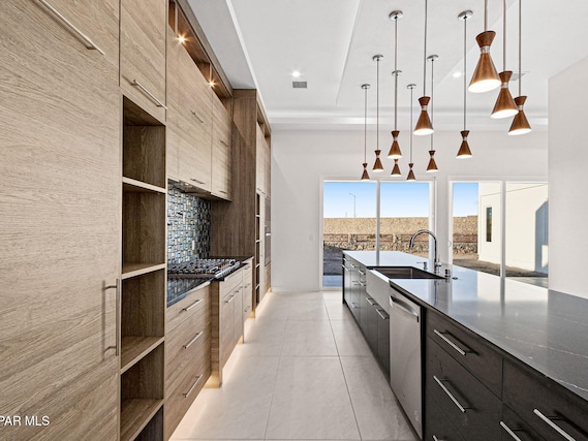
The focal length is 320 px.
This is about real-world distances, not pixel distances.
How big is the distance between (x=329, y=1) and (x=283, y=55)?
1.10 metres

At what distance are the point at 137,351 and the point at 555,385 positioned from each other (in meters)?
1.60

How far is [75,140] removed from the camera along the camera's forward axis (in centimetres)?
107

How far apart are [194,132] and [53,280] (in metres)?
1.94

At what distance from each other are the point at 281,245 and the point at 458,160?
380 centimetres

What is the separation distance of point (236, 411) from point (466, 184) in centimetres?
588

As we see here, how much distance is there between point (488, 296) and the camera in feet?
5.86

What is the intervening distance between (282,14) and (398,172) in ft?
7.16

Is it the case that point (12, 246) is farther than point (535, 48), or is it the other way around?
point (535, 48)

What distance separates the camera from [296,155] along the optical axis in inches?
244

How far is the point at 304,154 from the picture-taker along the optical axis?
20.4 feet

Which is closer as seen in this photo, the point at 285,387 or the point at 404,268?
the point at 285,387

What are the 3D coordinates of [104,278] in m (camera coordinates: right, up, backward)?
(-0.70, -0.22, -1.23)

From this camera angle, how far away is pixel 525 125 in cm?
202

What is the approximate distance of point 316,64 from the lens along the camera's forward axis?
4.16m

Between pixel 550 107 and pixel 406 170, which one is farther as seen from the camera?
pixel 406 170

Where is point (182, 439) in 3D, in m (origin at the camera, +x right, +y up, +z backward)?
(-0.66, -1.31, -1.96)

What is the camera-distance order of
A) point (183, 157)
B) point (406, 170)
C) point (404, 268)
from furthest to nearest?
point (406, 170)
point (404, 268)
point (183, 157)

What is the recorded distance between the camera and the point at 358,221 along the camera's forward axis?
631 centimetres

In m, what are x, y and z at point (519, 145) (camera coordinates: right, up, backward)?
(4.41, 1.48, -6.11)

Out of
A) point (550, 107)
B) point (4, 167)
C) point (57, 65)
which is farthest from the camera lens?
point (550, 107)

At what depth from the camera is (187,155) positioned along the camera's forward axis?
8.21 feet

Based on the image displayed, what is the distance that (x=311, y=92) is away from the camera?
5020 millimetres
